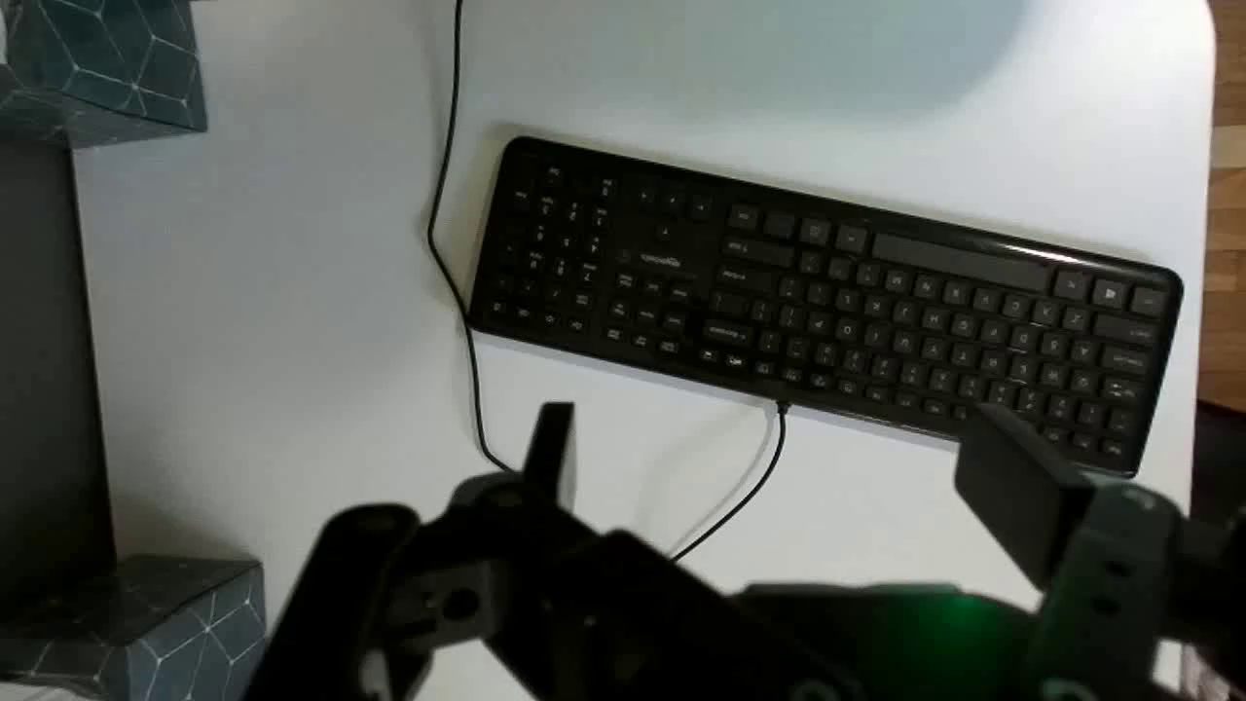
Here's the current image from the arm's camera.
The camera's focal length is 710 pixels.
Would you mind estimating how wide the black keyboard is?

I'd put it at 137 mm.

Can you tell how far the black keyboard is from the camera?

Roughly 469 mm from the viewpoint.

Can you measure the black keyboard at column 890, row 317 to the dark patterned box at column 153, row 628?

Estimated: 511 mm.

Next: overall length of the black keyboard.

About 450 mm.

